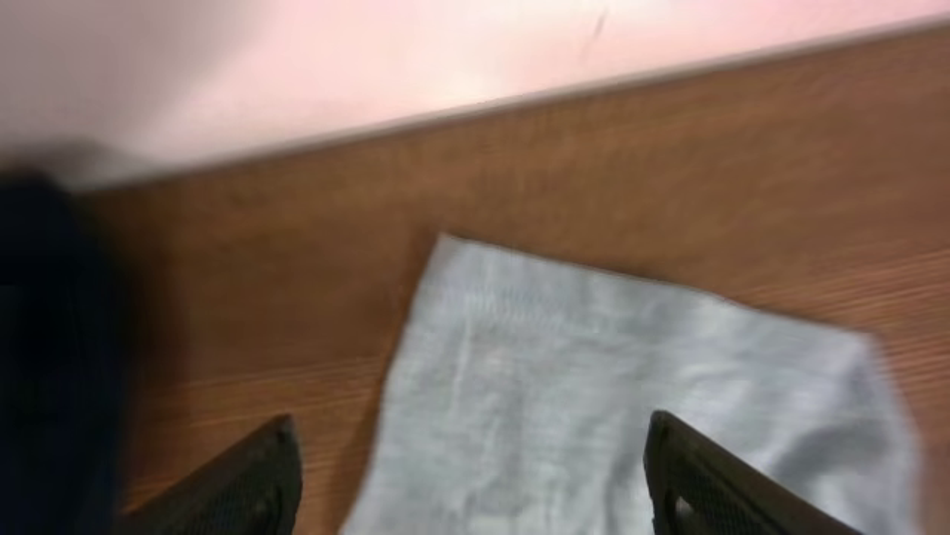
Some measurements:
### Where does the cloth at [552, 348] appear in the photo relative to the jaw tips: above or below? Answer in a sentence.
In the photo, the cloth at [552, 348] is above the jaw tips.

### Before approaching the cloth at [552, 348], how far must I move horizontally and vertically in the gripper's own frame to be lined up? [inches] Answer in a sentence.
Aligning the claw with the cloth at [552, 348] in gripper coordinates takes 1.1 inches right and 1.0 inches down.

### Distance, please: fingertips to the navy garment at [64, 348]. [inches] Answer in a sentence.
Distance from the claw tips to the navy garment at [64, 348] is estimated at 5.7 inches.

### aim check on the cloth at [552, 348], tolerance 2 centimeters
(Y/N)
N

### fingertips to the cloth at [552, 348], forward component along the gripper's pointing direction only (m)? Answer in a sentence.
The forward offset of the cloth at [552, 348] from the gripper's fingertips along the approach axis is 0.066 meters.

